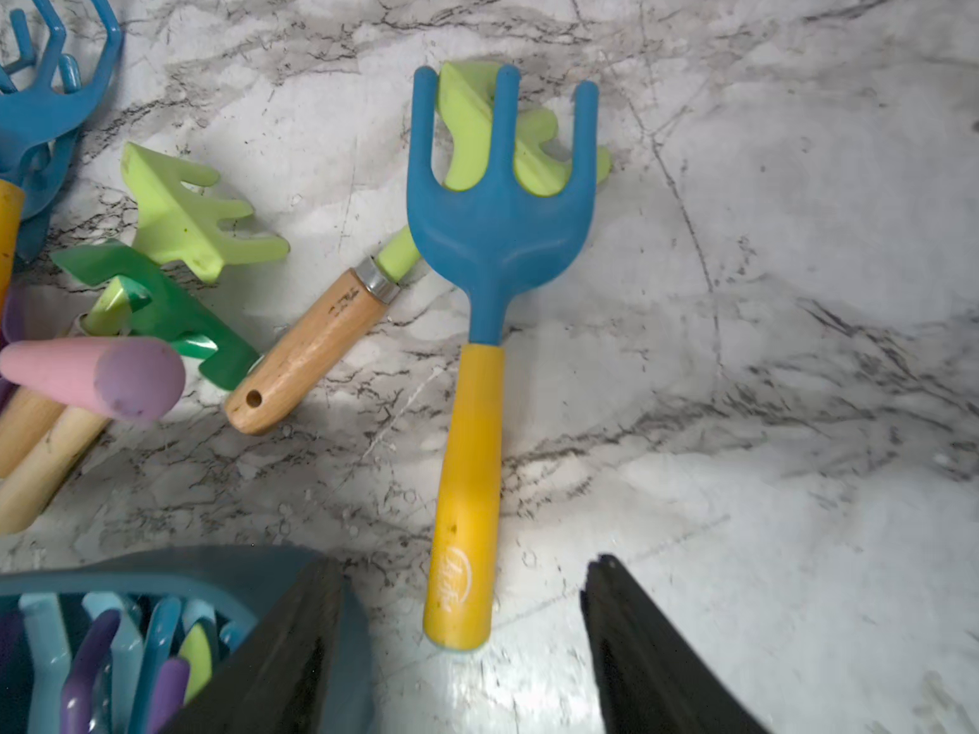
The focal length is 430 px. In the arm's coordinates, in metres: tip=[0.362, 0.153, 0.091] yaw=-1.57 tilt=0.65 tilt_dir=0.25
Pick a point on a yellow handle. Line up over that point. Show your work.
Yellow handle: pixel (465, 468)
Where the gripper would land: (494, 523)
Offset right in the picture: about -0.010 m
Offset up in the picture: about 0.018 m
Picture right, in the arm's axes = (cos(yaw), sin(yaw)) = (cos(-1.57), sin(-1.57)) = (0.001, -1.000)
Picture up, in the arm's axes = (-sin(yaw), cos(yaw)) = (1.000, 0.001)
Move = offset right * picture right + offset up * picture up = -0.010 * (0.001, -1.000) + 0.018 * (1.000, 0.001) = (0.018, 0.010) m
New position = tip + move = (0.362, 0.153) + (0.018, 0.010) = (0.380, 0.163) m
Distance to move = sqrt(0.018^2 + 0.010^2) = 0.021 m
Lined up before the move (within 0.02 m)? 0.021 >= 0.02, so no
